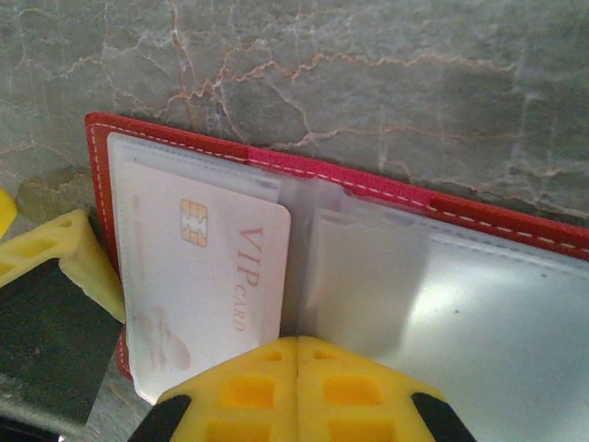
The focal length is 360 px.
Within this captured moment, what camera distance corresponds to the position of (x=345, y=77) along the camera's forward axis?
0.238ft

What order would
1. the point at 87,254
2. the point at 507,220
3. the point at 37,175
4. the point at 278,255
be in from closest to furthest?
1. the point at 507,220
2. the point at 278,255
3. the point at 87,254
4. the point at 37,175

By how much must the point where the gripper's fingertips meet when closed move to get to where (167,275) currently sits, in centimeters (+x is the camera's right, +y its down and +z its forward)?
(-4.0, -1.8, 1.5)

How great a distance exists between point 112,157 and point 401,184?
83 mm

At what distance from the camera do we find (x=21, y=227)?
0.161 metres

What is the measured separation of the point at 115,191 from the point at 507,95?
0.104 m

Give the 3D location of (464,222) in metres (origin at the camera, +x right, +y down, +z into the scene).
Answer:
(0.032, 0.001, 0.068)

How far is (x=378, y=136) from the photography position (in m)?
0.073

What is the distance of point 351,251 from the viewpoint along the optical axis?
0.265 feet

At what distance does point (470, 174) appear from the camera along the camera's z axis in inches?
2.61

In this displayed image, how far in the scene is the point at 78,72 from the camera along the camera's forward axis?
0.112 metres

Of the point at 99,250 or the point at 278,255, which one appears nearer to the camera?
the point at 278,255

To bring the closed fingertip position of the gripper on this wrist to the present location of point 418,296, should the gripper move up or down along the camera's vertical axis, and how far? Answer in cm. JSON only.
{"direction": "up", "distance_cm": 1.8}

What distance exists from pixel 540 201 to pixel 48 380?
12.6cm

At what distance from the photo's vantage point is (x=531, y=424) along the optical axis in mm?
73

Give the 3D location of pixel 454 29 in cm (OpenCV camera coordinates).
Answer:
(2.7, -3.2, 6.1)

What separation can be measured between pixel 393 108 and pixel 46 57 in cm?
11.7

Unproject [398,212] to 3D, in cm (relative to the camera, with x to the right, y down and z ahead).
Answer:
(2.0, -0.1, 7.4)

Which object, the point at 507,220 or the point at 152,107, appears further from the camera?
the point at 152,107

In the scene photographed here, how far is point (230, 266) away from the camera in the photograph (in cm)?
9.6

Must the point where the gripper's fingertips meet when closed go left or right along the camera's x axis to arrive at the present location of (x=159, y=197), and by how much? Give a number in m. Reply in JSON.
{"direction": "left", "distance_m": 0.039}

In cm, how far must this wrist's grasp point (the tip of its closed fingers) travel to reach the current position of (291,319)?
0.9

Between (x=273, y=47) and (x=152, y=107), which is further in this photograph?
(x=152, y=107)

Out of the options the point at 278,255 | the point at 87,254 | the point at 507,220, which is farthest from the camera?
the point at 87,254

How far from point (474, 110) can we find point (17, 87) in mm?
154

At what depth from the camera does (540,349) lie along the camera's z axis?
6.8 centimetres

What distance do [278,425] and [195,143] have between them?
0.068 m
